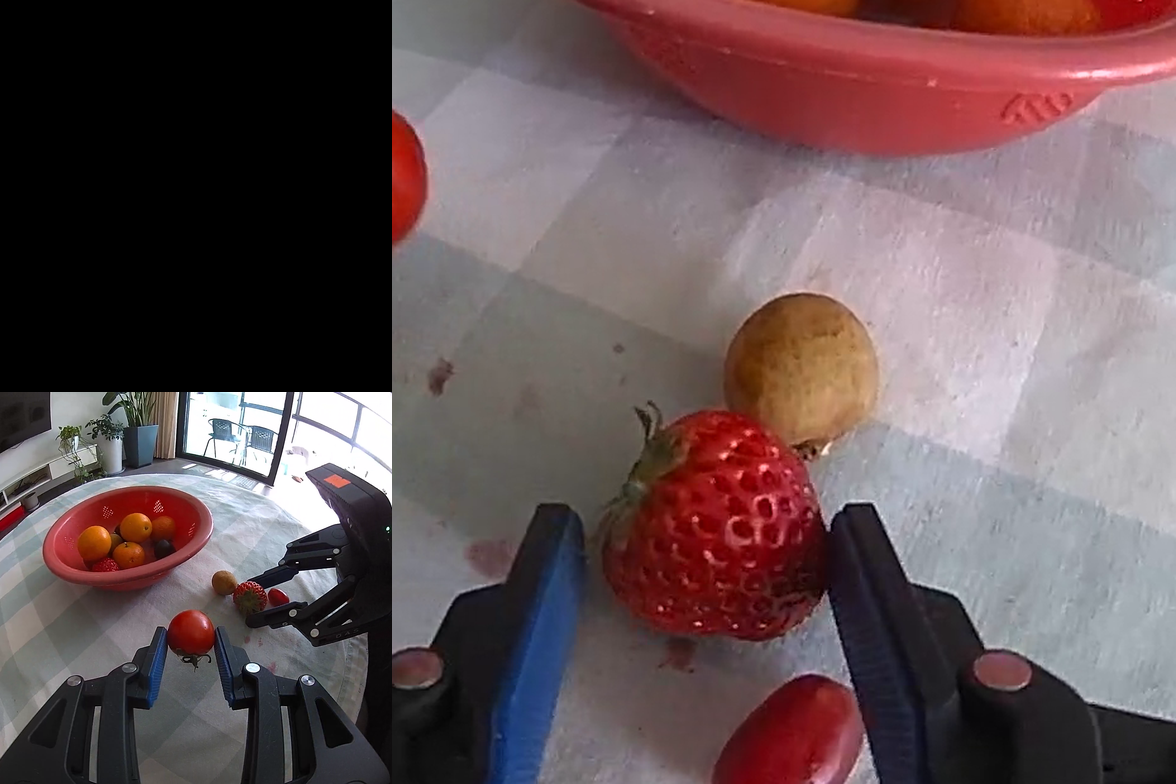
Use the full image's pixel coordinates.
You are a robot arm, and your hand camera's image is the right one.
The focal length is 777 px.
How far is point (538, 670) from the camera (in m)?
0.087
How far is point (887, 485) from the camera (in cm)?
13.5
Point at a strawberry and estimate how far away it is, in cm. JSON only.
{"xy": [716, 527], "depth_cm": 10.3}
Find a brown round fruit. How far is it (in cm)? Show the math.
Position in the image: (800, 369)
Edges: (738, 326), (873, 412)
Size in the image = √((873 − 738)² + (412 − 326)²) = 160 px
True size ≈ 2.7 cm
Depth = focal length × true size ÷ size in the image = 777 × 2.7 ÷ 160 = 13.1 cm
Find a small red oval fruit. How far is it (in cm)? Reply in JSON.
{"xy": [783, 756], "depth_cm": 9.8}
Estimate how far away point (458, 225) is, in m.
0.173
